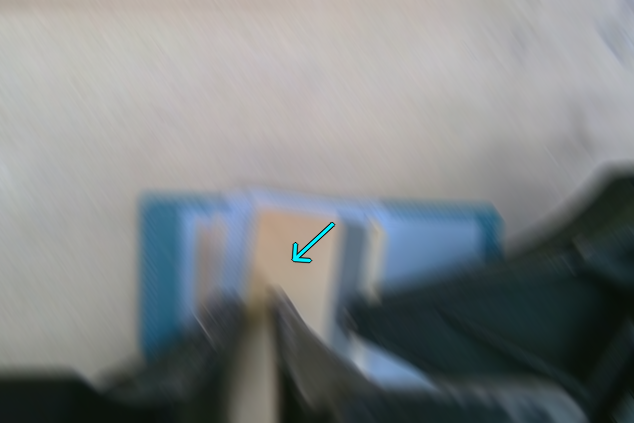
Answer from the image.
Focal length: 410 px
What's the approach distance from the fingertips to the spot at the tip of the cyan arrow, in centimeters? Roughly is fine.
roughly 2 cm
